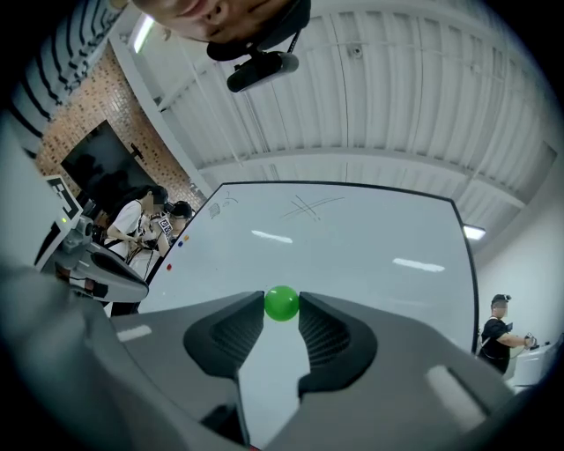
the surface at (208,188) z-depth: 2767 mm
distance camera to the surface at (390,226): 333 mm
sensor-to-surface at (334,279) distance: 301 mm
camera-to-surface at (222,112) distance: 1544 mm
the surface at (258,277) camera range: 362 mm
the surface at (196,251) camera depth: 497 mm
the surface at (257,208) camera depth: 553 mm
